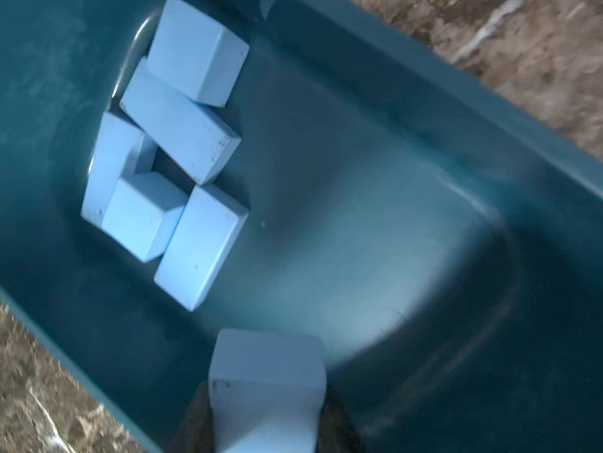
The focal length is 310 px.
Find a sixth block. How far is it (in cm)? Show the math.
Pixel: (266, 358)
Opposite edges: (210, 405), (324, 405)
Apparent span = 324 - 210 = 114 px
Real span ≈ 2.9 cm
Depth = focal length × real span / apparent span = 310 × 2.9 / 114 = 7.9 cm
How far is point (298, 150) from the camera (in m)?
0.15
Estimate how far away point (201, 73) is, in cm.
13.1
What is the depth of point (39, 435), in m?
0.27
